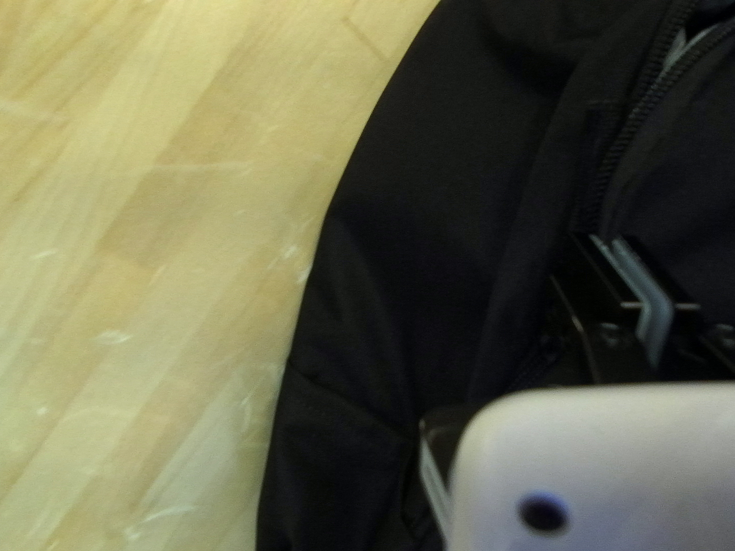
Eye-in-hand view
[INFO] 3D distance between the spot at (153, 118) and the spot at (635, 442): 20.9 cm
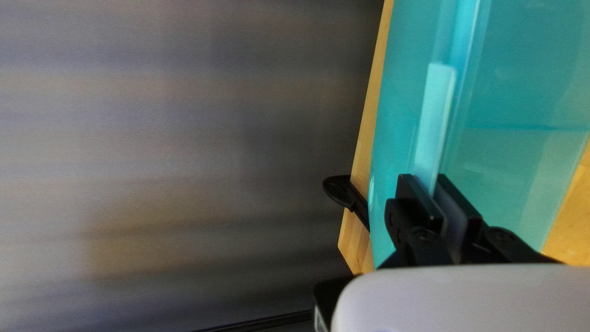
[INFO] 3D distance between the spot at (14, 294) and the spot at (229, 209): 46.5 cm
